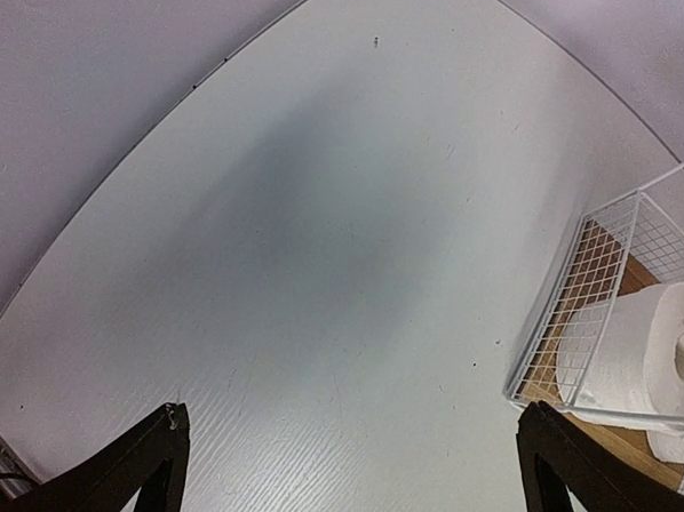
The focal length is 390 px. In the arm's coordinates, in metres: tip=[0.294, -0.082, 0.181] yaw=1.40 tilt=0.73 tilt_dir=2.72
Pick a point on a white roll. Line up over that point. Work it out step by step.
White roll: at (654, 366)
Going straight down, the gripper lands at: (299, 370)
Gap right in the picture ≈ 0.213 m
Gap up in the picture ≈ -0.009 m
Picture right, in the arm's axes = (cos(yaw), sin(yaw)) = (cos(1.40), sin(1.40)) = (0.170, 0.985)
Picture up, in the arm's axes = (-sin(yaw), cos(yaw)) = (-0.985, 0.170)
Move = gap right · picture right + gap up · picture up = 0.213 · (0.170, 0.985) + (-0.009) · (-0.985, 0.170) = (0.045, 0.208) m
Goal = tip + move = (0.294, -0.082) + (0.045, 0.208) = (0.339, 0.126) m
Length of the move = √(0.045² + 0.208²) = 0.213 m
Lined up before the move (within 0.02 m)? 0.213 ≥ 0.02, so no
